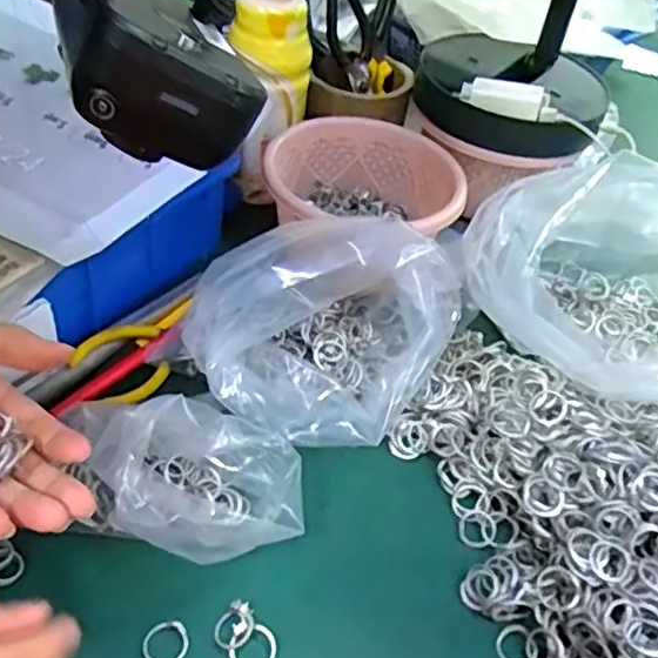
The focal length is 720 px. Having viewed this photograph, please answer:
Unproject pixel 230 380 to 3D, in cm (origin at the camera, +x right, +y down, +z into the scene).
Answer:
(-5.6, 2.9, 40.6)

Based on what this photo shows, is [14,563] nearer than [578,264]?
Yes

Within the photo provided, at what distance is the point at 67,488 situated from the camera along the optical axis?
11.83 inches

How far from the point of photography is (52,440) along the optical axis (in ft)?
1.037

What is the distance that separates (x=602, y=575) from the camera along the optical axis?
0.368 m

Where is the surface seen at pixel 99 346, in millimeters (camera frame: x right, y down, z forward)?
(-150, 11, 467)

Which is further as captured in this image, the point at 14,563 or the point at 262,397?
the point at 262,397

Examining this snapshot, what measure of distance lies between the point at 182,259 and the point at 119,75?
0.372 metres

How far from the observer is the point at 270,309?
1.420 feet

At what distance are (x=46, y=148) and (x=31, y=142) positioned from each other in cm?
1.2

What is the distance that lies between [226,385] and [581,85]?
0.415m

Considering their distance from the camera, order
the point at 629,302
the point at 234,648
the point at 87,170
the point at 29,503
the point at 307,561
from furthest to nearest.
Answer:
the point at 629,302
the point at 87,170
the point at 307,561
the point at 234,648
the point at 29,503

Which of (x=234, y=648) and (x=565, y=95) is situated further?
(x=565, y=95)

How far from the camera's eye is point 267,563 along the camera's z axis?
1.278 feet

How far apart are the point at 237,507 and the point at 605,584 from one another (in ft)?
0.645

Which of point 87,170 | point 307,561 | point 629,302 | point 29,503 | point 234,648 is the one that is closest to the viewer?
point 29,503

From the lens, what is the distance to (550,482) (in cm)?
40.0

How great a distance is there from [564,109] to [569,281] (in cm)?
13.8

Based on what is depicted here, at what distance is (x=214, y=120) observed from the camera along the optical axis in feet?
0.617

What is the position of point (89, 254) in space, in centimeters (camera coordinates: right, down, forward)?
(-13.9, -4.3, 41.6)

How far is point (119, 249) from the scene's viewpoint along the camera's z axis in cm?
44.6

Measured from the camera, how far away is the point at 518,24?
0.627m
